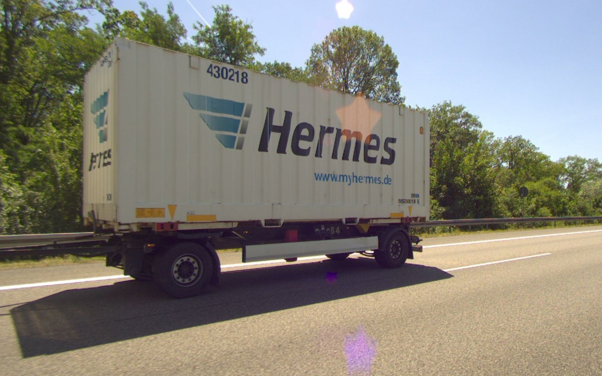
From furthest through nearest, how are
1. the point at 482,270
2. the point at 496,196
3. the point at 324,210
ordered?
the point at 496,196 → the point at 482,270 → the point at 324,210

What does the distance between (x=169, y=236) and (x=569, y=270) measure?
853 centimetres

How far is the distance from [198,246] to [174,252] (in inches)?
19.1

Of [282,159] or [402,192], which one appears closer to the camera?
[282,159]

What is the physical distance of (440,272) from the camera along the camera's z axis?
881 centimetres

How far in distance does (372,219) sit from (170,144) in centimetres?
477

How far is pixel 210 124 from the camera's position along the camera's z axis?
7048 millimetres

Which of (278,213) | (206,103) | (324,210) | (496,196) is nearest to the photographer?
(206,103)

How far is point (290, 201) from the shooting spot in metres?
7.93

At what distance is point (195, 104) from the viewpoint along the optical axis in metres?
6.90

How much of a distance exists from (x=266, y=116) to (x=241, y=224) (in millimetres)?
1945

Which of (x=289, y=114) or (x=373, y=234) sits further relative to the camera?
(x=373, y=234)

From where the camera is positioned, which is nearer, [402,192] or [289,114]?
[289,114]

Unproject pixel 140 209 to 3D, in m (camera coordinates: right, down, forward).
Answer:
(-2.71, 0.36, 7.22)

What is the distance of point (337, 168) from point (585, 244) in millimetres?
12314

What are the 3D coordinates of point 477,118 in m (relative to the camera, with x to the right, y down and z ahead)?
(31.86, -12.15, 73.67)

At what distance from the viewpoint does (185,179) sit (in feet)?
22.1

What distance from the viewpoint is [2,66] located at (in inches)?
215

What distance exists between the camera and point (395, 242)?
32.0 feet

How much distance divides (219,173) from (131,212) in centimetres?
173

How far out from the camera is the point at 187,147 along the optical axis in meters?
6.80

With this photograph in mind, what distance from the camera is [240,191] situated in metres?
7.37

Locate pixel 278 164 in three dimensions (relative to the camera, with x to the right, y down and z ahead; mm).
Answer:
(-419, -424, 7838)
